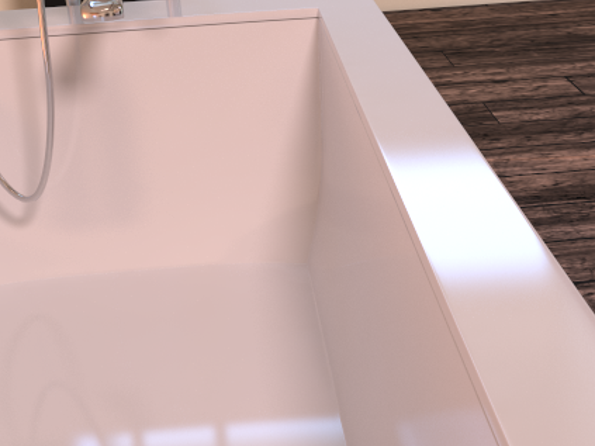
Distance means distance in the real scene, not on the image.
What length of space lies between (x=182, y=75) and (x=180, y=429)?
62 cm

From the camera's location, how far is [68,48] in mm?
1848

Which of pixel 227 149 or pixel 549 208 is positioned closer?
pixel 227 149

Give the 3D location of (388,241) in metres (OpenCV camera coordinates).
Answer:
(0.09, 0.02, 1.20)

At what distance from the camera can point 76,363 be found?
1630mm

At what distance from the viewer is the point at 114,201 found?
1.89m

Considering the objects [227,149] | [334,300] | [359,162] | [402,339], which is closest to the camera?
[402,339]

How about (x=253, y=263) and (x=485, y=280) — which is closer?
(x=485, y=280)

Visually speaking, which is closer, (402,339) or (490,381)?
(490,381)

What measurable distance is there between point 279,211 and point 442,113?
24.1 inches

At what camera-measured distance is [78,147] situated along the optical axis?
1.88 m

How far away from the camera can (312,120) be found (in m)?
1.89

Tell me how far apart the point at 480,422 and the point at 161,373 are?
33.3 inches

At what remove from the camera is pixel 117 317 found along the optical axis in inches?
69.0

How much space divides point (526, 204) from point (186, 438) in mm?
1589

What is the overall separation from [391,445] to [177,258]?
75cm

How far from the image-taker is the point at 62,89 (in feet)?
6.10

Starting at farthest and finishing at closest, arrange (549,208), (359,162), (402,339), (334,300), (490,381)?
(549,208), (334,300), (359,162), (402,339), (490,381)

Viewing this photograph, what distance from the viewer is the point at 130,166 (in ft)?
6.19

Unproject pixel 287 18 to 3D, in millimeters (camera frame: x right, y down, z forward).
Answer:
(-15, -303, 1859)

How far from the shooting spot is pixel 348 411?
1.45m

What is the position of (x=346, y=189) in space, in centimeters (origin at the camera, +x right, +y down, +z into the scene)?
(6, -4, 158)

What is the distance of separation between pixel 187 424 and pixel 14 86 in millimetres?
649
